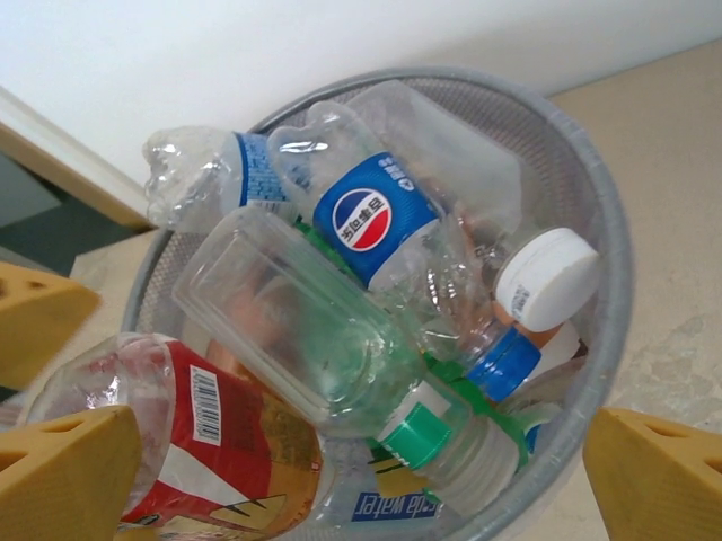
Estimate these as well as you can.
Suppose the robot spins its wrist half a turn around the camera's viewing axis. Would the white cap at pixel (546,278) then appear left or right of the blue label at pixel (367,214)?
left

To make the white cap at pixel (546,278) bump the blue label at pixel (367,214) by a sideways shove, should the shove go rightward or leftward, as the camera sees it?
leftward

